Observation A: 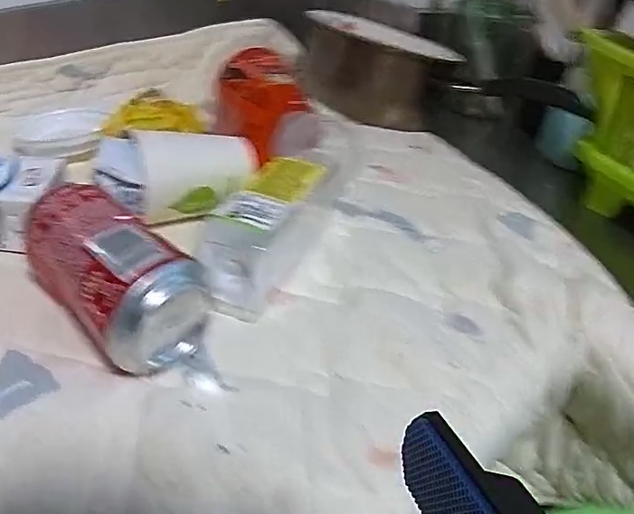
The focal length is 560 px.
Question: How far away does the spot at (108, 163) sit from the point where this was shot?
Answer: 32.8 cm

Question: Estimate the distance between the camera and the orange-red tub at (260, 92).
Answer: 42.9 cm

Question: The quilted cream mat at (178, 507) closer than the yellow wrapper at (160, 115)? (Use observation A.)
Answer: yes

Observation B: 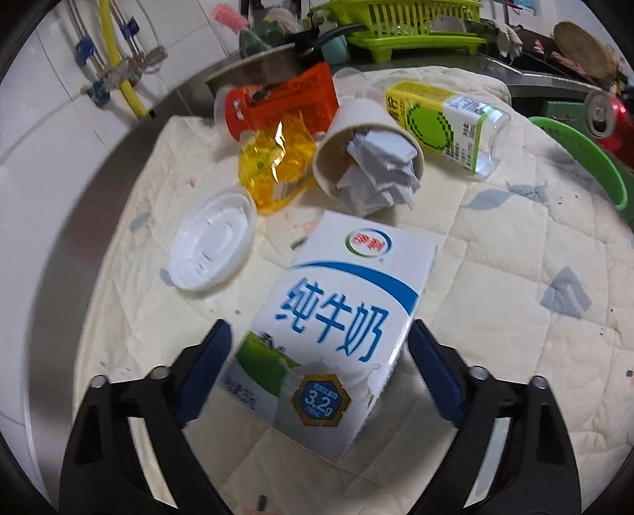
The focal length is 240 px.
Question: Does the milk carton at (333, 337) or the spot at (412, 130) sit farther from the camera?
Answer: the spot at (412, 130)

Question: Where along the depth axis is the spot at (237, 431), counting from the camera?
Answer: 11.6 cm

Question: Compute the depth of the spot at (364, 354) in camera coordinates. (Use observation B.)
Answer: 8.7 cm

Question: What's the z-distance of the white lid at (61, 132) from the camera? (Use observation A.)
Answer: 46.6 cm

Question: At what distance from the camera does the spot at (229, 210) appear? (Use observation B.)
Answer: 21.3 cm

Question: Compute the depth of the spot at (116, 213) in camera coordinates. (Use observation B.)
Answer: 19.2 cm

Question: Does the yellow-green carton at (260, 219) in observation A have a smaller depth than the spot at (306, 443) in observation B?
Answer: no

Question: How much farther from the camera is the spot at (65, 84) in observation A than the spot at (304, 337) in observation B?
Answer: 42.0 cm

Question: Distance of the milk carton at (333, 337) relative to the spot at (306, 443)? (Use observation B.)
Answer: 4.5 cm

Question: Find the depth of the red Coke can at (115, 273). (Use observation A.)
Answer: 24.0 cm

